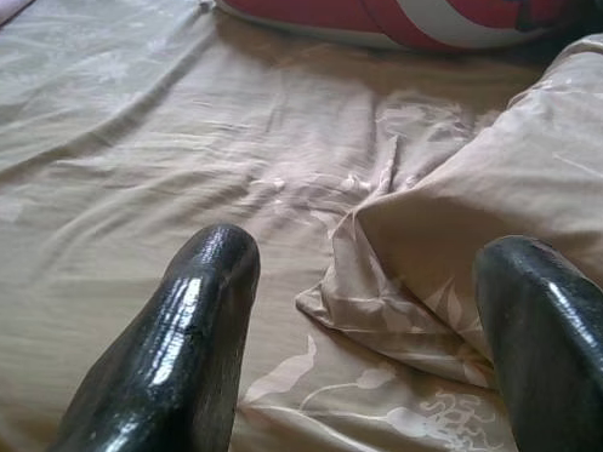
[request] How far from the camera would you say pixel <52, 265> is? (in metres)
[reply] About 0.406 metres.
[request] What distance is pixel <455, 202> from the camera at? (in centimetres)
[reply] About 35.1 centimetres.
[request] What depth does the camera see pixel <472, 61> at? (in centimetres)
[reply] About 77.8 centimetres.
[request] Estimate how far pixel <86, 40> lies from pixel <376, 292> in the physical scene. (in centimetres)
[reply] About 62.3 centimetres.
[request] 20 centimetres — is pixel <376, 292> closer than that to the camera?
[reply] No.
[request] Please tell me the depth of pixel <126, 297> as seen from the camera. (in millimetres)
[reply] About 384 millimetres.
